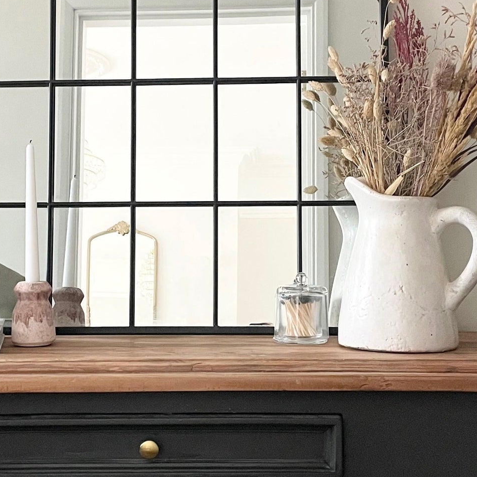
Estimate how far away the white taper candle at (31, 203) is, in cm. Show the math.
Edges: (32, 142), (31, 282)
True span ~ 25.6 cm
Span in the image = sqrt((32 - 31)**2 + (282 - 142)**2) = 140 px
Focal length ~ 840 px
Depth = focal length * true span / span in the image = 840 * 25.6 / 140 = 153.6 cm
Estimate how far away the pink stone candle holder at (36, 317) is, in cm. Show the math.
Edges: (34, 281), (34, 347)
True span ~ 11.8 cm
Span in the image = 347 - 281 = 66 px
Depth = focal length * true span / span in the image = 840 * 11.8 / 66 = 150.2 cm
